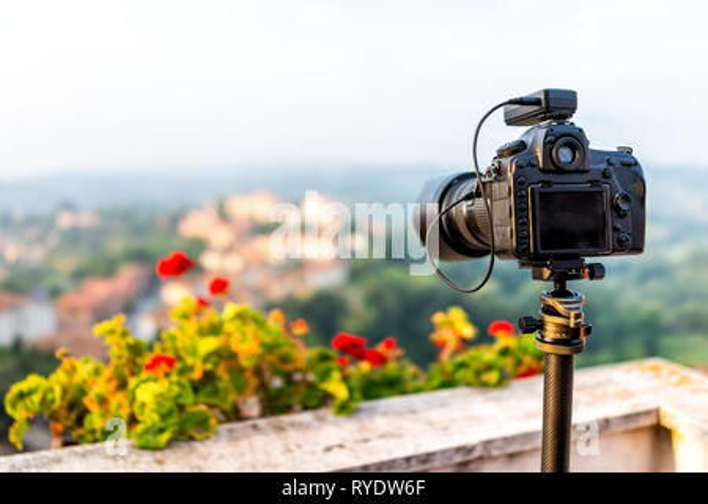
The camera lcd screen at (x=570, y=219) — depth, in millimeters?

622 mm

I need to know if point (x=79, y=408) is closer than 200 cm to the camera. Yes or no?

Yes

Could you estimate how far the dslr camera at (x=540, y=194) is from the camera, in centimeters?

61.2 cm

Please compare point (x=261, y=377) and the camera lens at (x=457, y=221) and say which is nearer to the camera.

The camera lens at (x=457, y=221)

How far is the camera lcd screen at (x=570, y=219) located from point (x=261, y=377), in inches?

18.2 in

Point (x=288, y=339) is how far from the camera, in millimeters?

941 mm

